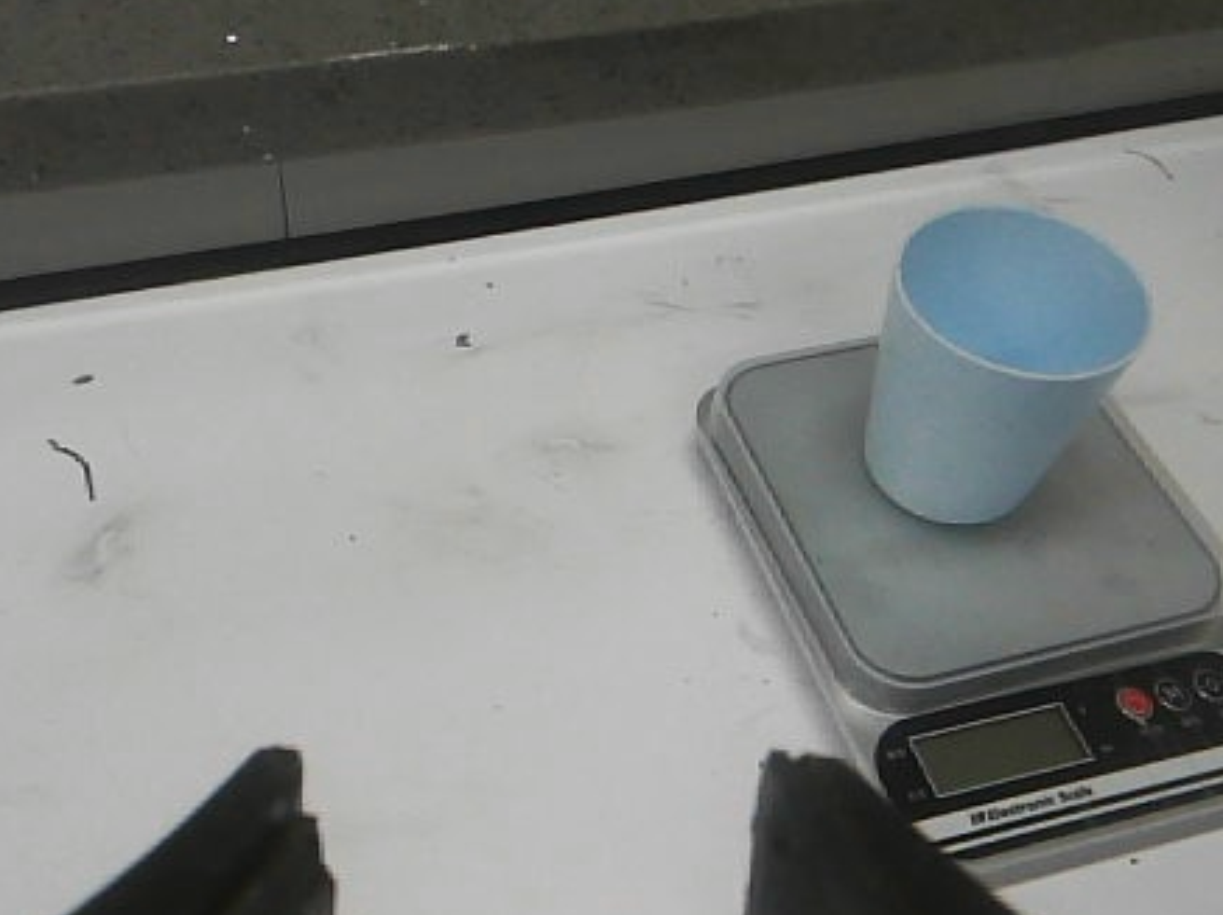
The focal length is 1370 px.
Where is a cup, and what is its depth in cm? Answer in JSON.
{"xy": [1017, 314], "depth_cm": 44.7}
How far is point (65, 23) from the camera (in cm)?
50.1
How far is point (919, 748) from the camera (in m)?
0.421
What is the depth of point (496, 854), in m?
0.414
